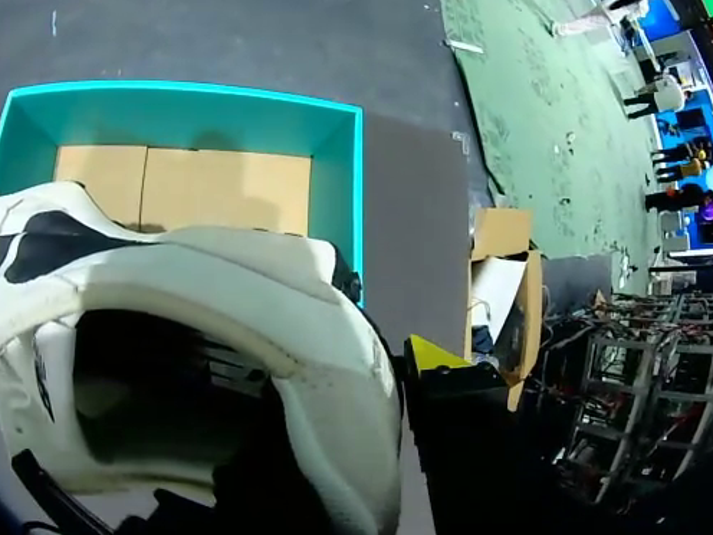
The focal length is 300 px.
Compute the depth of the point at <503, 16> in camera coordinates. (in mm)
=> 1669 millimetres.
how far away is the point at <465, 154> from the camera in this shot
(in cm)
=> 48.5 centimetres.
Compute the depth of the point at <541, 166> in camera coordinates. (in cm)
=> 178.9 centimetres.
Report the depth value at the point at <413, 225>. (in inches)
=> 17.5 inches.
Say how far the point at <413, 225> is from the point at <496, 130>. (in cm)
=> 155.7 centimetres.
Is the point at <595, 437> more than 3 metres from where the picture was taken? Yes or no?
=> No.
